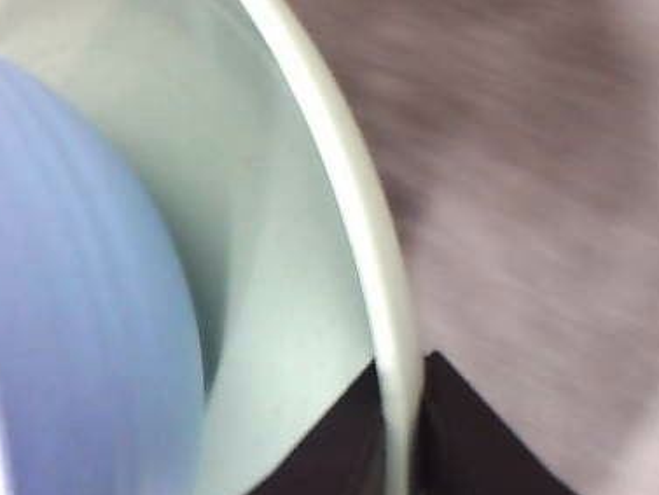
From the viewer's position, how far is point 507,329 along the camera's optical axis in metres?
0.155

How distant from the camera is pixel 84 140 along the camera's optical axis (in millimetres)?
134

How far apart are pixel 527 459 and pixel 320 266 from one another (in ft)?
0.225

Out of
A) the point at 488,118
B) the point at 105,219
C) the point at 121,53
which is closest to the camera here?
the point at 105,219

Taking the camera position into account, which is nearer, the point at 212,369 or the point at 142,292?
the point at 142,292

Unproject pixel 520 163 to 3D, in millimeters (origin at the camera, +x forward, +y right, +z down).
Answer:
(148, 37, -16)

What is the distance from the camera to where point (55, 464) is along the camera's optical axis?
0.108m

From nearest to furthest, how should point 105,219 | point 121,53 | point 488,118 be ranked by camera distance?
1. point 105,219
2. point 488,118
3. point 121,53

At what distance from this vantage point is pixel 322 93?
108mm

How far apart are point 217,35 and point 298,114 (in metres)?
0.024

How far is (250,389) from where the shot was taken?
6.57 inches

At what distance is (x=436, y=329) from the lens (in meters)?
0.164

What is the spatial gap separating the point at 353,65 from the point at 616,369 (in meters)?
0.080

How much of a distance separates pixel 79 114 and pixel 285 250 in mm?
45

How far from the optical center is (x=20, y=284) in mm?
107

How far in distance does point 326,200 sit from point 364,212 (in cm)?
4.4

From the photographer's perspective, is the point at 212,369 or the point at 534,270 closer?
the point at 534,270

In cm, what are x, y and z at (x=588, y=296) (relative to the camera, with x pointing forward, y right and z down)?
(14.6, 4.9, 0.9)

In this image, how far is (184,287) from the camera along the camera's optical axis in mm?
147

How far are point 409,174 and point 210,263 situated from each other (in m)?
0.045

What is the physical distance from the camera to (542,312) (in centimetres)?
15.1

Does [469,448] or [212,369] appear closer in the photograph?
[469,448]

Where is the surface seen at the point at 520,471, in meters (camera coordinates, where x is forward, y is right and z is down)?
(0.086, 0.021, 0.024)
